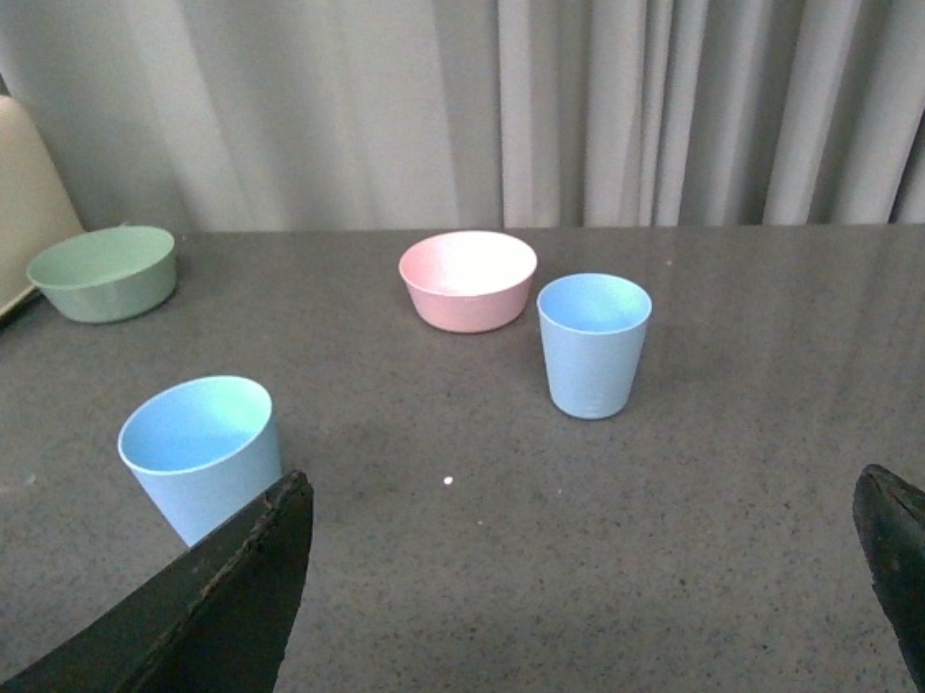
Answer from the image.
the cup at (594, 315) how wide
about 6.4 cm
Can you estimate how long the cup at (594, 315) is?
about 10.5 cm
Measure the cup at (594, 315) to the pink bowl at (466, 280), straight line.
about 18.6 cm
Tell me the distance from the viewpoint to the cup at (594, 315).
about 48.4 cm
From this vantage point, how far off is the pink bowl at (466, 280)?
about 63.0 cm
